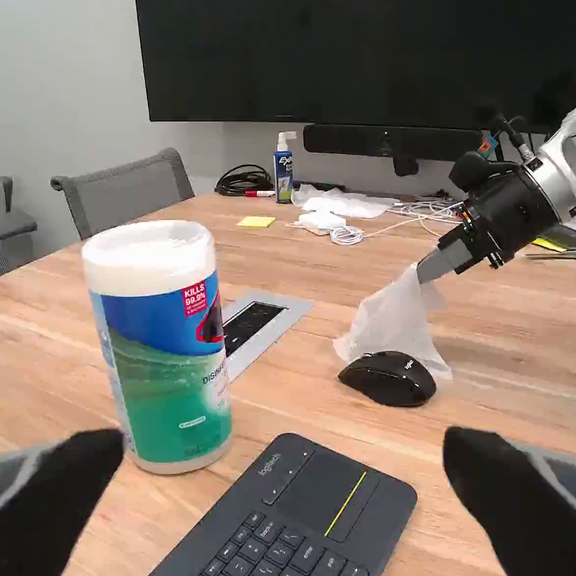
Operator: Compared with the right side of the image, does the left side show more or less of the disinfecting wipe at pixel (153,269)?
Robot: more
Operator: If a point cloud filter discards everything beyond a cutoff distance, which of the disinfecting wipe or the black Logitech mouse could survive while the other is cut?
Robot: the disinfecting wipe
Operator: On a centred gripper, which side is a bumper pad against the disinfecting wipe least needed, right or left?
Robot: right
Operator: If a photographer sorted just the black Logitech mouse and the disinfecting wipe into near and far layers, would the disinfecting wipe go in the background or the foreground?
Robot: the foreground
